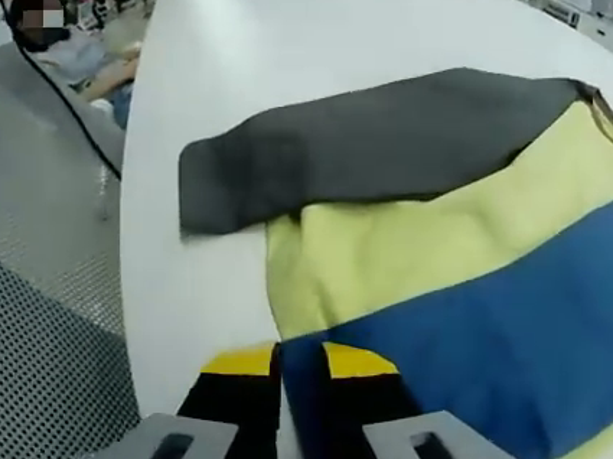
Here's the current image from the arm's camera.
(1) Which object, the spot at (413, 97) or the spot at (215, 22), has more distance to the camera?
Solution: The spot at (215, 22).
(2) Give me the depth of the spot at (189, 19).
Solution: 50.9 cm.
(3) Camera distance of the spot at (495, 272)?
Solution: 13.1 cm.
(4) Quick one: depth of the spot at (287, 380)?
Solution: 11.8 cm.
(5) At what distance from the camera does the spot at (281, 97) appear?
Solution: 25.1 cm.
